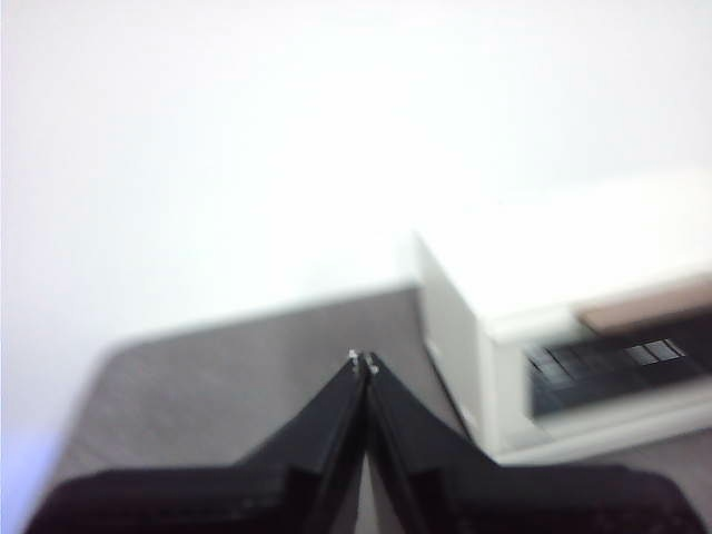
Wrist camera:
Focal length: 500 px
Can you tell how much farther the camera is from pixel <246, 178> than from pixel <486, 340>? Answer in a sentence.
The distance from the camera to pixel <246, 178> exceeds that to pixel <486, 340> by 338 mm.

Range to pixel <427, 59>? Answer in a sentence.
The image puts pixel <427, 59> at a depth of 736 mm.

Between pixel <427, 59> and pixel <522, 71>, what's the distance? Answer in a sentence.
From pixel <427, 59> to pixel <522, 71> it is 149 mm.

